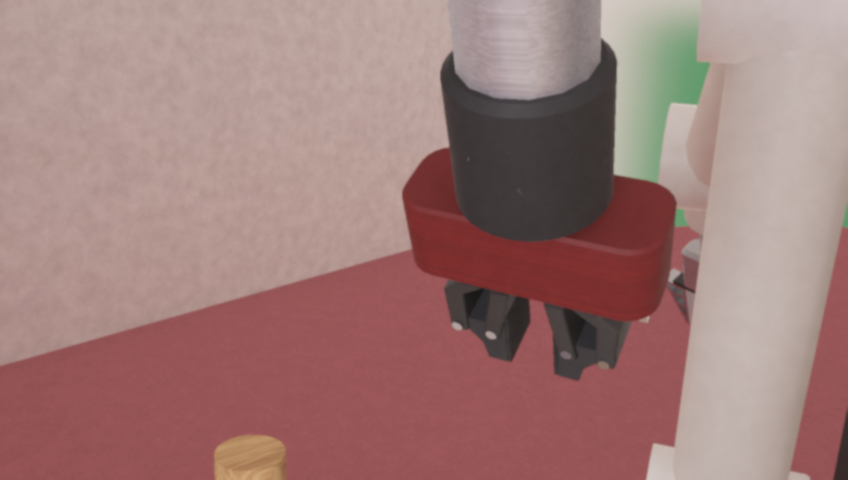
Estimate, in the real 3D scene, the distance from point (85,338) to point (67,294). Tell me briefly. My estimate is 0.21 m.
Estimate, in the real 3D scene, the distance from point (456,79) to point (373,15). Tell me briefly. My estimate is 4.21 m.
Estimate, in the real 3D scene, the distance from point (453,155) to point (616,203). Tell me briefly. My estimate is 0.06 m.
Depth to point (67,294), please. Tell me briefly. Depth: 3.37 m.
